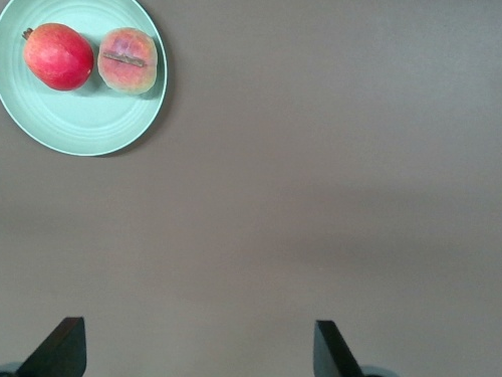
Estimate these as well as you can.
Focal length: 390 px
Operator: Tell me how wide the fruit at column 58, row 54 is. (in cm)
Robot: About 8.0 cm across.
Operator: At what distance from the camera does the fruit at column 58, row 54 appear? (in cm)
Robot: The fruit at column 58, row 54 sits about 45.2 cm away.
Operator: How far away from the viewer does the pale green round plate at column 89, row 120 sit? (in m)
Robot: The depth is 0.538 m.
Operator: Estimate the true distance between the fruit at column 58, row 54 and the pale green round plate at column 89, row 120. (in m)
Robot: Around 0.106 m.
